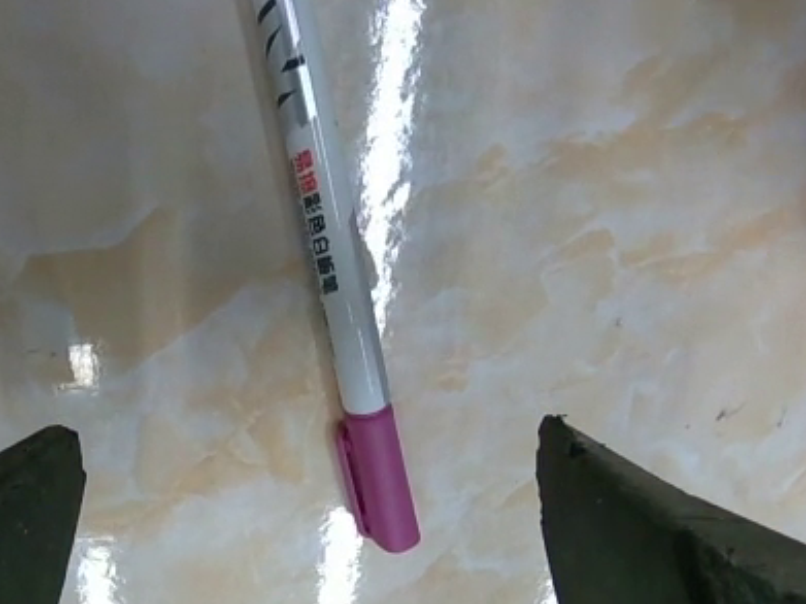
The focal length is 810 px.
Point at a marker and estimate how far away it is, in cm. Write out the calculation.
Location: (367, 444)
Edge pixels: (298, 201), (351, 191)
Span in the image = √((351 − 298)² + (201 − 191)²) = 54 px
Physical span ≈ 1.1 cm
Distance = focal length × physical span ÷ span in the image = 810 × 1.1 ÷ 54 = 16.5 cm
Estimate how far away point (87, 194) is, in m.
0.149
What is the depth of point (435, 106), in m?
0.161
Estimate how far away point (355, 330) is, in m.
0.170
